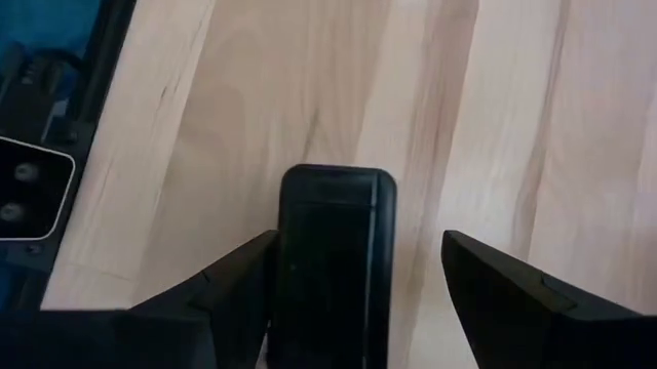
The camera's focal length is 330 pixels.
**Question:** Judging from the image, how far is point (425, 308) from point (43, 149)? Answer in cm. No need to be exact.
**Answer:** 19

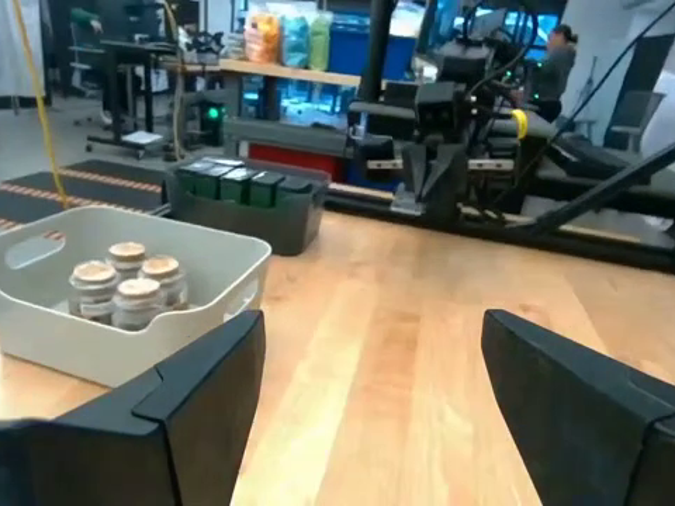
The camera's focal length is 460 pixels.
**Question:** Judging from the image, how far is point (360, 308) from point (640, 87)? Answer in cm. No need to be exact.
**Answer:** 522

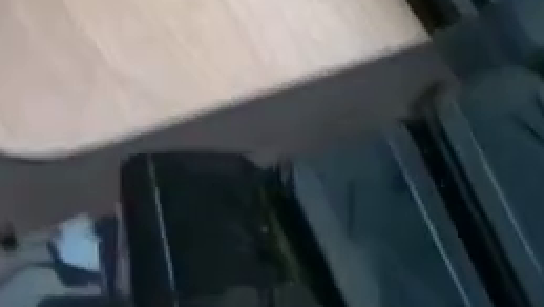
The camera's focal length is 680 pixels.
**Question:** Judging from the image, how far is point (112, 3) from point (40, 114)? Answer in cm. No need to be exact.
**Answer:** 4

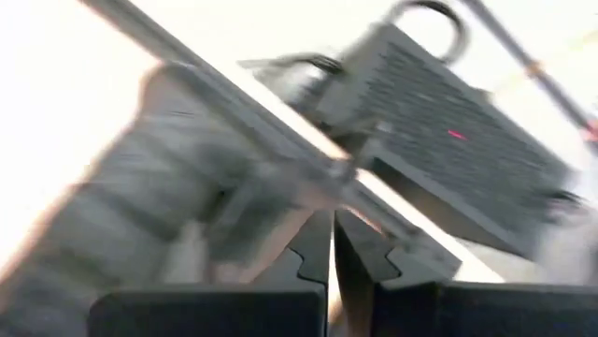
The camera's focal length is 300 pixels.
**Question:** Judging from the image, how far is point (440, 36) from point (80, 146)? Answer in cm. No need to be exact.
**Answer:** 113

